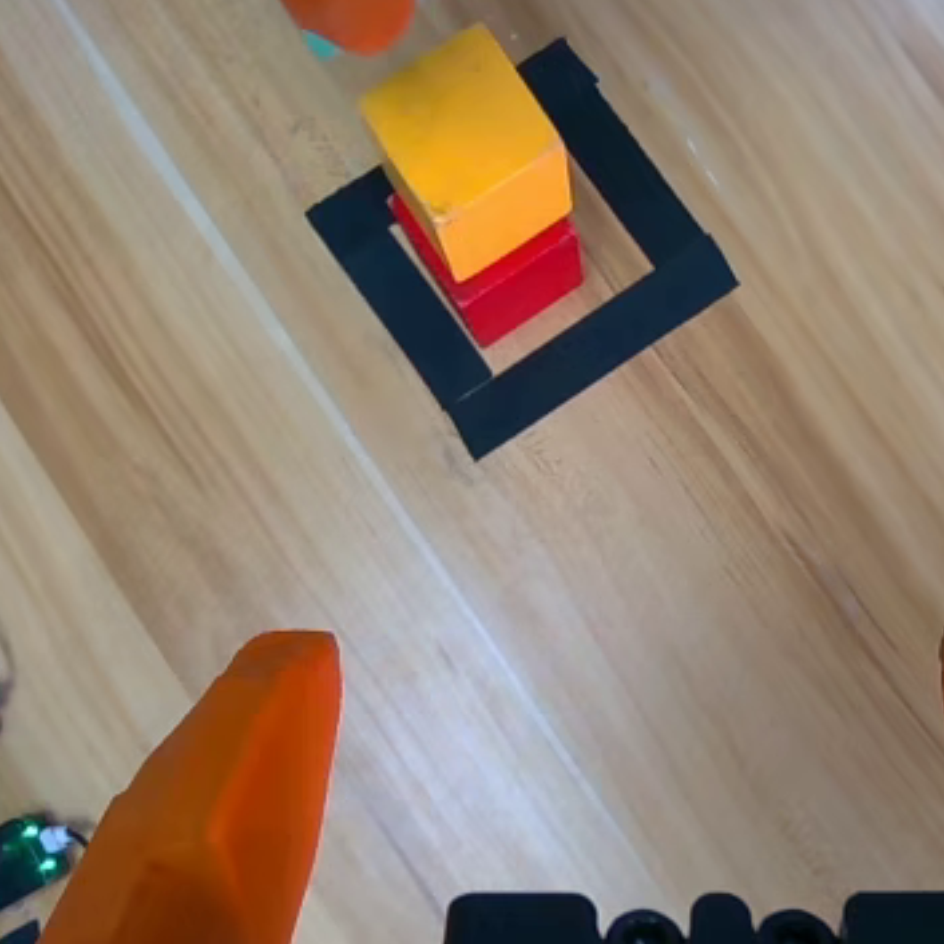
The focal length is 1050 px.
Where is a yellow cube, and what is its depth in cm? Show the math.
Position in the image: (474, 151)
Edges: (415, 65), (528, 240)
Size in the image = sqrt((528 - 415)^2 + (240 - 65)^2) = 208 px
Physical size: about 5.2 cm
Depth = focal length * physical size / size in the image = 1050 * 5.2 / 208 = 26.2 cm
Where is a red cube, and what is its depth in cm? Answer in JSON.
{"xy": [533, 276], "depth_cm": 31.0}
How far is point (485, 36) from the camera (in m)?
0.263
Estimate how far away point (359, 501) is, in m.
0.338
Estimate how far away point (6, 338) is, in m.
0.346
